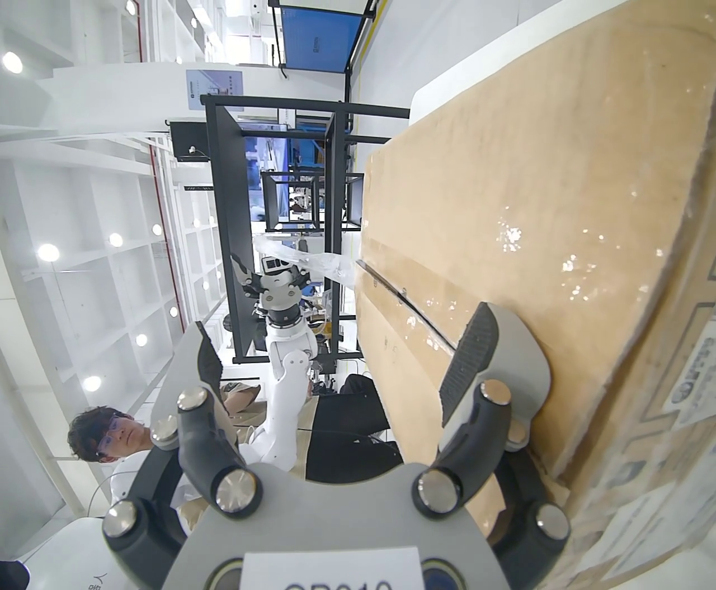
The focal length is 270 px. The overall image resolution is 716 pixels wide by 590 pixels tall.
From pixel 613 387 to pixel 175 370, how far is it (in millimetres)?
128

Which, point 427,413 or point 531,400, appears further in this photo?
point 427,413

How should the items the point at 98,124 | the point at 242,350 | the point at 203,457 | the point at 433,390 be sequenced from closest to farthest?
the point at 203,457 → the point at 433,390 → the point at 242,350 → the point at 98,124

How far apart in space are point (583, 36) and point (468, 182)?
0.060 m

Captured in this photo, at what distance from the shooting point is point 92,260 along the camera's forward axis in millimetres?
3431

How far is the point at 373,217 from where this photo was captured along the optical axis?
281 mm

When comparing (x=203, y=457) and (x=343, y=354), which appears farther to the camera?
(x=343, y=354)

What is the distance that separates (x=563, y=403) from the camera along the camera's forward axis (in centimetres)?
7.7

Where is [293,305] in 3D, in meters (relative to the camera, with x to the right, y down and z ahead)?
(-0.101, 0.034, 0.495)

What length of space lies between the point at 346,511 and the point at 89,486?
15.236 ft

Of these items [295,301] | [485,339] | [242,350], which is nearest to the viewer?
[485,339]

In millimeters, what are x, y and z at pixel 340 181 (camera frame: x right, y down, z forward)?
(-26, -291, 747)

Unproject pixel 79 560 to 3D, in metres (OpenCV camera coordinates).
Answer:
(-0.344, 0.349, 0.294)

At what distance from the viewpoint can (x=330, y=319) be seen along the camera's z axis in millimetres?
887

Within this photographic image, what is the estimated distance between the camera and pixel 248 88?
2706 millimetres

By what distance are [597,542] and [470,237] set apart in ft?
0.419

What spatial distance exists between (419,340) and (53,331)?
448.3 cm

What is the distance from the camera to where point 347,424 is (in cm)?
88.0

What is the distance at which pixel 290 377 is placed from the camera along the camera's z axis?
540 millimetres

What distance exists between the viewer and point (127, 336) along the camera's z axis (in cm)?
391.4

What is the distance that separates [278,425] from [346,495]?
0.567 metres

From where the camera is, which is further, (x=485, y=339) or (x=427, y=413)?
(x=427, y=413)

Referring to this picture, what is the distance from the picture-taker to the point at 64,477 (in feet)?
9.103
